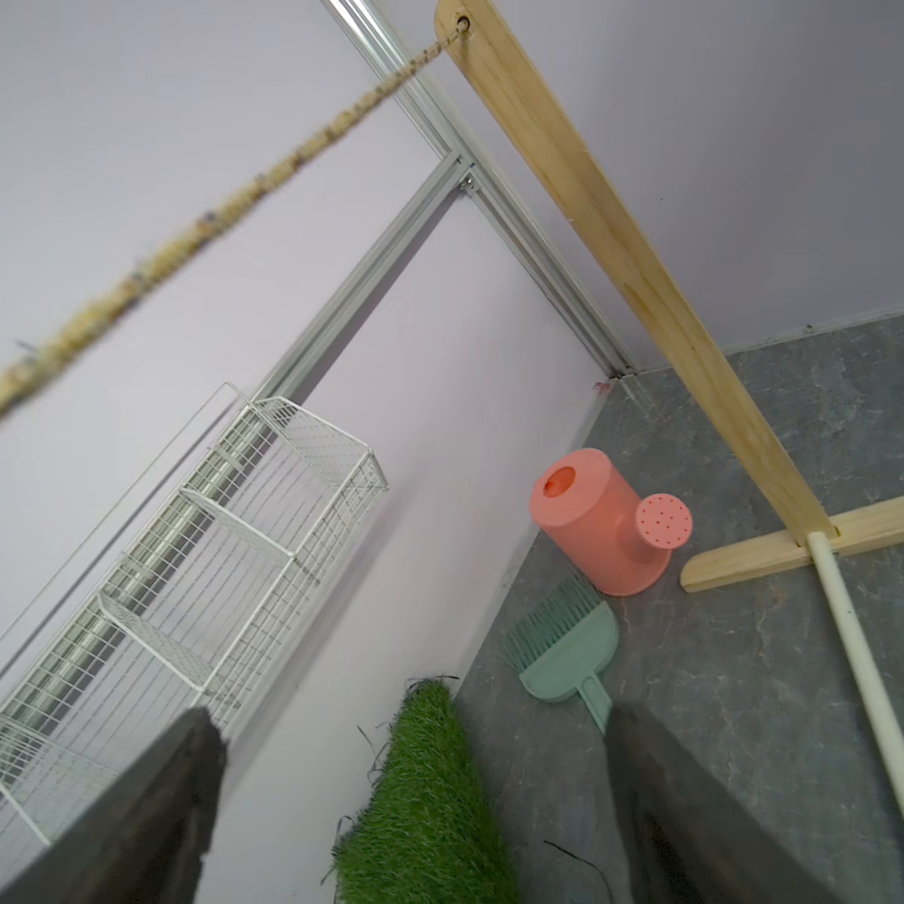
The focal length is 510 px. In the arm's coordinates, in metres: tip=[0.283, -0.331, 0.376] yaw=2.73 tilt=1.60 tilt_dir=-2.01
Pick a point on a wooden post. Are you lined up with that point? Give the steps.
Wooden post: pixel (490, 58)
Spot straight below the gripper: below the image
Offset right in the image: about 0.132 m
Offset up in the image: about 0.235 m
Image right, in the arm's axes = (cos(yaw), sin(yaw)) = (cos(2.73), sin(2.73)) = (-0.916, 0.400)
Image up, in the arm's axes = (-sin(yaw), cos(yaw)) = (-0.400, -0.916)
Move = offset right * image right + offset up * image up = 0.132 * (-0.916, 0.400) + 0.235 * (-0.400, -0.916) = (-0.215, -0.162) m
Target = tip + move = (0.283, -0.331) + (-0.215, -0.162) = (0.068, -0.493) m
Distance to move = sqrt((-0.215)^2 + (-0.162)^2) = 0.269 m
Lined up (within 0.02 m)? 0.269 >= 0.02, so no
